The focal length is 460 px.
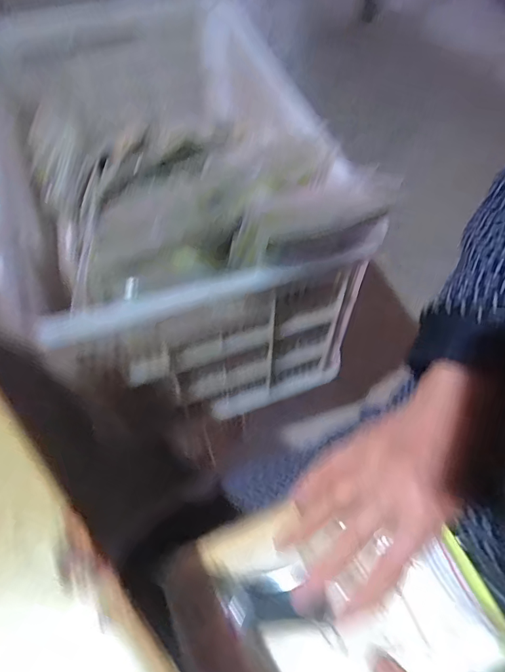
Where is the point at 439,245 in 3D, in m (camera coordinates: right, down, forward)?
(0.592, -0.285, 1.421)

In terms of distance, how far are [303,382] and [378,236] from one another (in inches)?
12.16

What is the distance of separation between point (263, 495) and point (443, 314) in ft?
0.820

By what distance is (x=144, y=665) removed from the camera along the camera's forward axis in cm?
22.5

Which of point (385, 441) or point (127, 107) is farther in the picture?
point (127, 107)

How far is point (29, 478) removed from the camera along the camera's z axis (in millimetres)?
273

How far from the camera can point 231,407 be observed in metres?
0.720

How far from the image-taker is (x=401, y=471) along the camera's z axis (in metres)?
0.275

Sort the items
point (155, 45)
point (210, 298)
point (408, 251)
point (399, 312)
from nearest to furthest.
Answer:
point (210, 298), point (155, 45), point (399, 312), point (408, 251)

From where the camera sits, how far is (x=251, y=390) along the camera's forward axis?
70.7 centimetres

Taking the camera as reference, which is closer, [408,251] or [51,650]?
[51,650]

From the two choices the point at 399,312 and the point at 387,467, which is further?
the point at 399,312

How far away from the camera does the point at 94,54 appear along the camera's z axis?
0.797 meters

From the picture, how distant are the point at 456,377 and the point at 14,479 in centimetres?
27.7

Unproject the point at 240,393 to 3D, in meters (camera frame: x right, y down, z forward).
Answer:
(-0.017, 0.091, 0.712)

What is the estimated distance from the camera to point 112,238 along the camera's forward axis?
662 mm

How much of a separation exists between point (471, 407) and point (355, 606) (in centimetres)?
14.8

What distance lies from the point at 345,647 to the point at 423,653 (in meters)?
0.047

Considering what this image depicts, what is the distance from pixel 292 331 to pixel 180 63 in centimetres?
54.5

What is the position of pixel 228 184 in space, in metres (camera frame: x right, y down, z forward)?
(-0.026, -0.170, 0.519)

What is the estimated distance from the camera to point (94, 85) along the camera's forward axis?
0.816m

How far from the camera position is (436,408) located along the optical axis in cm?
28.6

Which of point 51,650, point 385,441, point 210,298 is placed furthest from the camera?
point 210,298
